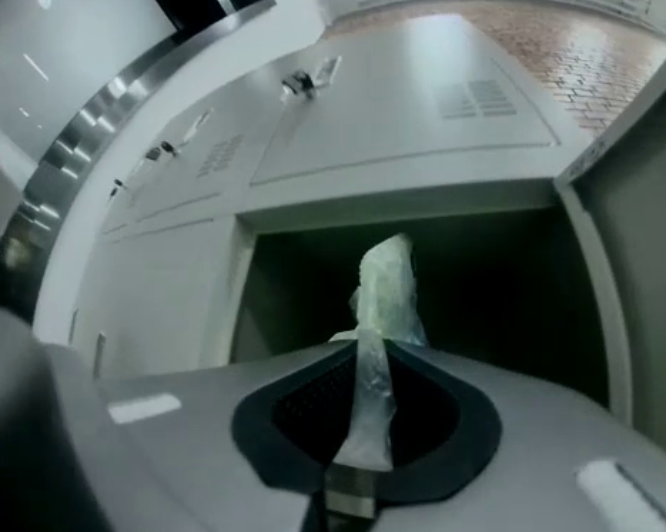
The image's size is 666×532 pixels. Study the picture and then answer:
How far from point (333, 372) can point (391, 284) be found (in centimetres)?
5.8

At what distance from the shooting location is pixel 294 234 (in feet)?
0.59

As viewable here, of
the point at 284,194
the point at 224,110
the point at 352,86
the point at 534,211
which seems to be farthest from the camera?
the point at 224,110

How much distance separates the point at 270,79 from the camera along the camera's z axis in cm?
31.0

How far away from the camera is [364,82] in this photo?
0.623ft

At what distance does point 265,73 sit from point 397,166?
42.5 cm

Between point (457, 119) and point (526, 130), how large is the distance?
55mm

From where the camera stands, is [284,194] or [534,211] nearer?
[534,211]

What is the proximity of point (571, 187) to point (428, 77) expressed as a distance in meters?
0.18

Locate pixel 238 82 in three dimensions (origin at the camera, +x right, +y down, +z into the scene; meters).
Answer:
(-0.243, -0.418, 0.392)

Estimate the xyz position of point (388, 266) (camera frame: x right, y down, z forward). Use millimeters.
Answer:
(32, 0, 122)

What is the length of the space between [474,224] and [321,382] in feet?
0.44

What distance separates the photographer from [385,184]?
0.13 m

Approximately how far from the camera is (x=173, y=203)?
250mm

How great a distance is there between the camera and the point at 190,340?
152 mm

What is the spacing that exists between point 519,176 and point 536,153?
28mm

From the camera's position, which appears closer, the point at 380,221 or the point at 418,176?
the point at 418,176

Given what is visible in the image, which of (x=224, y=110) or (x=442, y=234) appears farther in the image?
(x=224, y=110)

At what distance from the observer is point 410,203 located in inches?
5.08

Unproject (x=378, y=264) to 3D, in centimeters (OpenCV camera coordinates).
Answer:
(2.6, -0.1, 12.1)

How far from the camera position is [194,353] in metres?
0.15

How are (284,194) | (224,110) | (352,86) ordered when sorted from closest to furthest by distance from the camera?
(284,194) < (352,86) < (224,110)

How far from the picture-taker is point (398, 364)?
93mm
